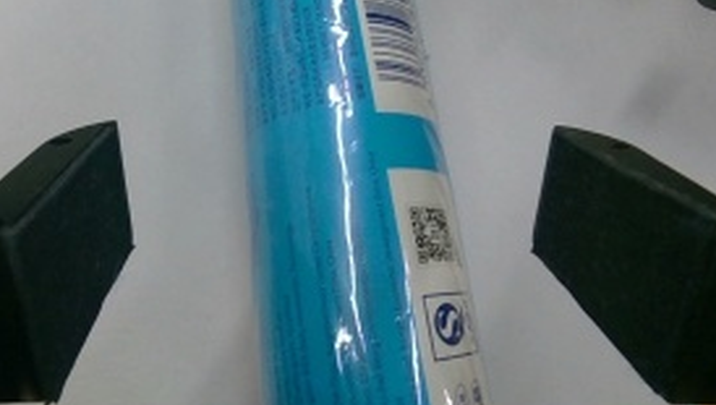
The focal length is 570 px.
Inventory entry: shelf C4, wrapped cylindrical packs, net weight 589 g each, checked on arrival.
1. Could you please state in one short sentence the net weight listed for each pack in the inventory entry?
The listed net weight is 589 g each.
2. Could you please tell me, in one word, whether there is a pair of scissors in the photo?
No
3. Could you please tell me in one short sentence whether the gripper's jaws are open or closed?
The gripper's jaws are open.
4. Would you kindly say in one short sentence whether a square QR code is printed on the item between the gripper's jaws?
Yes, a square QR code is printed on it.
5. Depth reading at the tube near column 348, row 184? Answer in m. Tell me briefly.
Estimated at 0.140 meters.
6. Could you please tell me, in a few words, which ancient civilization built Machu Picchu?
The Inca civilization
